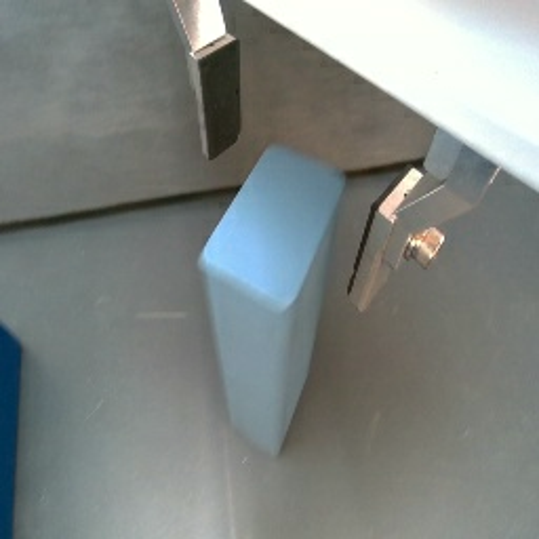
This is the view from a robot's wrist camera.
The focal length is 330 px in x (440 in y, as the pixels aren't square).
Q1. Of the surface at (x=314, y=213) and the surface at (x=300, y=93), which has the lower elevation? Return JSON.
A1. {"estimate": "surface at (x=300, y=93)"}

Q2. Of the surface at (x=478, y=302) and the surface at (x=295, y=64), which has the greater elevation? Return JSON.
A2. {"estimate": "surface at (x=295, y=64)"}

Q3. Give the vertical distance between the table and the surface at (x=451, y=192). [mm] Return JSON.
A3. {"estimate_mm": 104}

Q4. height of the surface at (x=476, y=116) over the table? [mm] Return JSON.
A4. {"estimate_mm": 129}

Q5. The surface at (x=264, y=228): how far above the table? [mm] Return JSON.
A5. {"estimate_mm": 100}

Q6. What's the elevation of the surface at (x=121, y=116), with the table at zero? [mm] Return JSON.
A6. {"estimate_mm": 41}

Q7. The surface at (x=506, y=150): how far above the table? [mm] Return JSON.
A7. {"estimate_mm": 127}

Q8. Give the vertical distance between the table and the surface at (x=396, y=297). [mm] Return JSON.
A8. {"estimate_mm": 0}

